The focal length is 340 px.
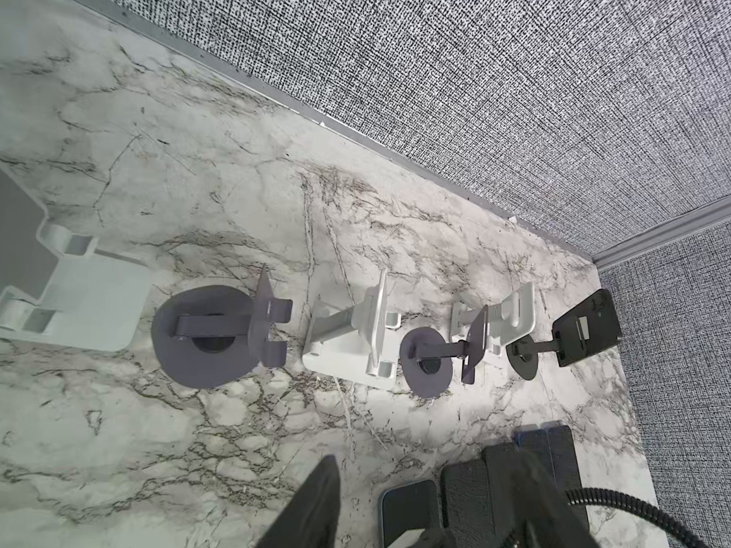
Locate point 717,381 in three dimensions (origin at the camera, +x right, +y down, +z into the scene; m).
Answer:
(0.738, 0.210, 0.580)

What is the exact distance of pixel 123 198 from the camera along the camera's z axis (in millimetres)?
327

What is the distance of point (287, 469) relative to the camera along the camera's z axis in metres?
0.308

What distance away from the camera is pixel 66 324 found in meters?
0.275

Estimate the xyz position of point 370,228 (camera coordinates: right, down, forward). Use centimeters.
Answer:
(1.2, -5.6, 45.0)

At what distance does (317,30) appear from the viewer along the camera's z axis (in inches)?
16.56

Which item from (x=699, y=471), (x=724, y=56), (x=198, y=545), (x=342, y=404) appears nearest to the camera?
(x=198, y=545)

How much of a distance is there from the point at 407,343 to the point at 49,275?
0.311m

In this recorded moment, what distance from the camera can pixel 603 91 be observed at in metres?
0.450

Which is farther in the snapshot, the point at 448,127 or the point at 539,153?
the point at 539,153

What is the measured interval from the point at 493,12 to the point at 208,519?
1.794 ft

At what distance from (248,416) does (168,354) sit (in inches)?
3.11

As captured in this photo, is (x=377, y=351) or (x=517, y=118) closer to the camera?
(x=377, y=351)

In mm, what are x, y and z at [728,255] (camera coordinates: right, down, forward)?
(790, -40, 603)

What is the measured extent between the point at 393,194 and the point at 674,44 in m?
0.421

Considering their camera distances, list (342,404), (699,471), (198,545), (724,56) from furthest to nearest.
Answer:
(699,471), (724,56), (342,404), (198,545)

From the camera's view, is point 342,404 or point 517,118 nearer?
point 342,404

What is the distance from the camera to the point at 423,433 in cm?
38.4

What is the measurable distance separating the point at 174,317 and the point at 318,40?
0.337 metres

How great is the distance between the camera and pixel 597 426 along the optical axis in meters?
0.561

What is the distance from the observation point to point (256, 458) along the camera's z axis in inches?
11.86

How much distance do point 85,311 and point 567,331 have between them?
54.5cm

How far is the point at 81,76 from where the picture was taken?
347mm
